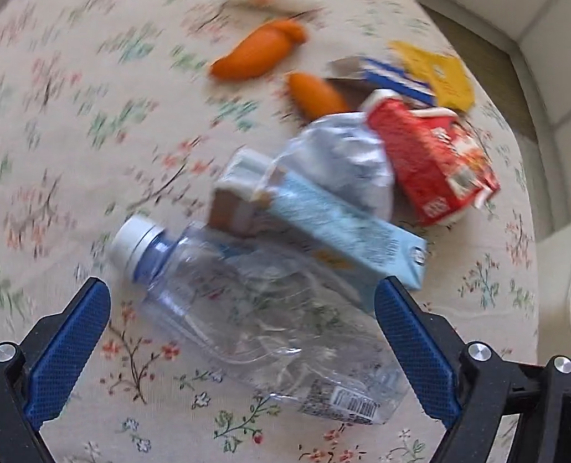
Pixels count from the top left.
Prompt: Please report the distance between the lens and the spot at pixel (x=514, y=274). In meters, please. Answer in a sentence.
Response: The camera is separated from the spot at pixel (x=514, y=274) by 0.264 m.

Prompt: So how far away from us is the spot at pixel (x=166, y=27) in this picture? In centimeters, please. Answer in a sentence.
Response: The camera is separated from the spot at pixel (x=166, y=27) by 24.5 cm.

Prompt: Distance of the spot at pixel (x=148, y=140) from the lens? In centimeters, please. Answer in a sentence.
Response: The range from the camera to the spot at pixel (x=148, y=140) is 21.4 cm.

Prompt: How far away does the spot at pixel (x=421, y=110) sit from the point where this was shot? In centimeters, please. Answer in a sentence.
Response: The z-distance from the camera to the spot at pixel (x=421, y=110) is 19.9 cm.

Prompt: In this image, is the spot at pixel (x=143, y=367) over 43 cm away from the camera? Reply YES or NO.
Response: NO.

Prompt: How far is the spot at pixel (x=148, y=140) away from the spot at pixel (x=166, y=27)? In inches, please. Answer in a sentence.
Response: A string stretched from the spot at pixel (x=148, y=140) to the spot at pixel (x=166, y=27) would measure 4.7 in.

